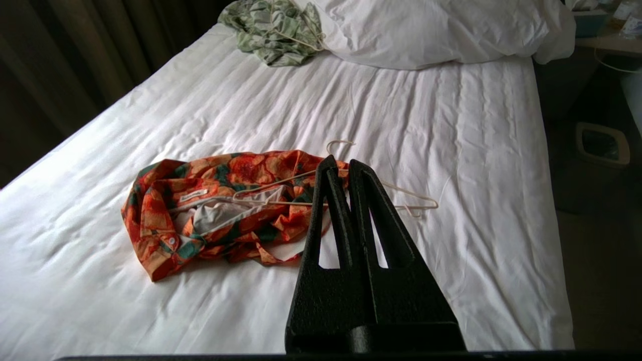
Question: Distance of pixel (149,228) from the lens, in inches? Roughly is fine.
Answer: Pixel (149,228) sits about 22 in away.

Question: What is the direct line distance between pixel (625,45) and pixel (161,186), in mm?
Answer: It's about 1722 mm.

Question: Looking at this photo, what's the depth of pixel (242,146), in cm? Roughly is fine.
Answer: Pixel (242,146) sits about 79 cm away.

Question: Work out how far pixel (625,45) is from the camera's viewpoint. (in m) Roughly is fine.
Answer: Roughly 1.27 m.

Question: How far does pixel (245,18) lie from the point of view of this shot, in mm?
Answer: Close to 1194 mm.

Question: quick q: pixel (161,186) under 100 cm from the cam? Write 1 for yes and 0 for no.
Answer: 1

